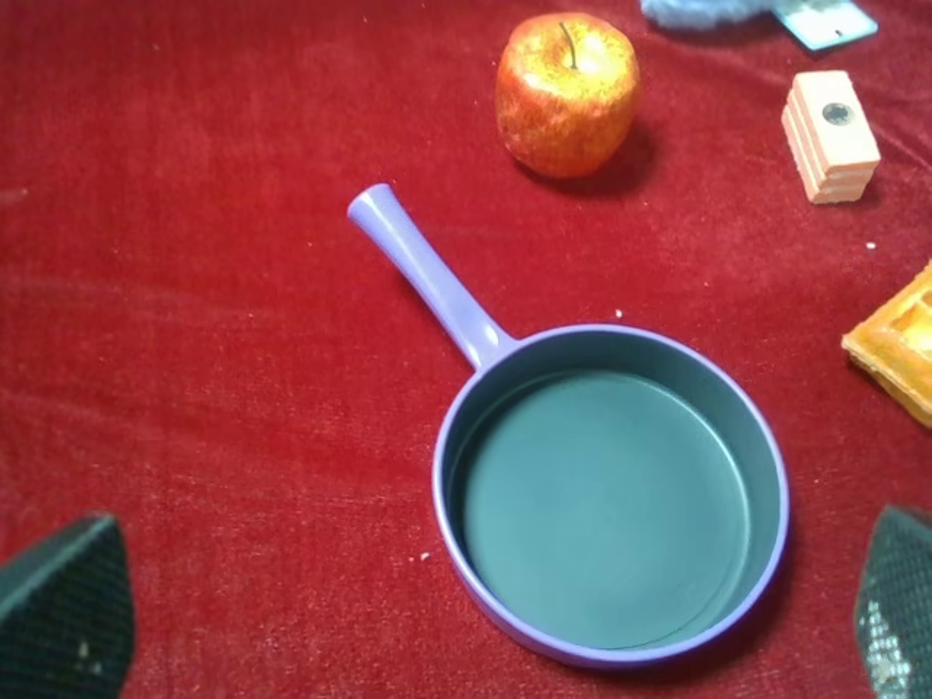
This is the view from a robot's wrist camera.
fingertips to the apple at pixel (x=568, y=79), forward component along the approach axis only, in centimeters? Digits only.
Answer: 34.5
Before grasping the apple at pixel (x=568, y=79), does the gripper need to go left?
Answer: Nope
